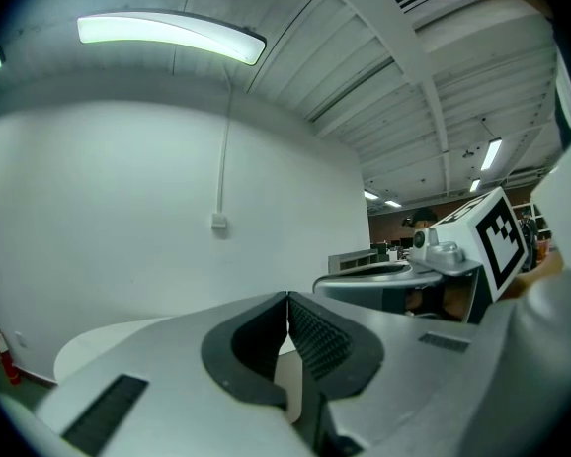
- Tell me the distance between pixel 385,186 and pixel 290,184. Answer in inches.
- 144.7 inches
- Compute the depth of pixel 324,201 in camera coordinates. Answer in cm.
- 146.9 centimetres
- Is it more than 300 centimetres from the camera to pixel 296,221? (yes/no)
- no
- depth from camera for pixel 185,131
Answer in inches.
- 31.4 inches
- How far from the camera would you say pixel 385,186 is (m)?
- 3.573 metres
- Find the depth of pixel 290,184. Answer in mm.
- 1247 millimetres
